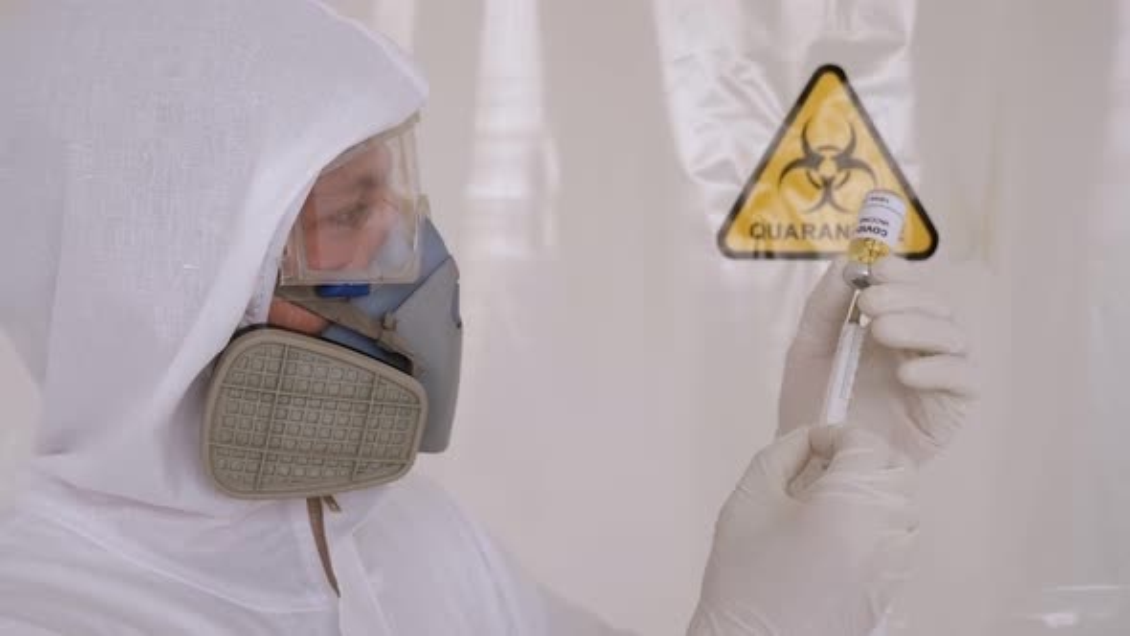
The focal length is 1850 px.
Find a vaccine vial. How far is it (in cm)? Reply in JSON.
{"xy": [874, 234], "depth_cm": 77.4}
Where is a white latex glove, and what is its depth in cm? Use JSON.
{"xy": [889, 364], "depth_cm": 89.1}
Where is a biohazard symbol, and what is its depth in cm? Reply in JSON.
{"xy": [820, 182], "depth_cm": 118.5}
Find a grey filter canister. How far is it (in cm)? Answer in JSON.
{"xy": [307, 418], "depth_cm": 77.7}
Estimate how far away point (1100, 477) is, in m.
1.184
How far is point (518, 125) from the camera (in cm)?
115.3
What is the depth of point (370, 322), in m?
0.789
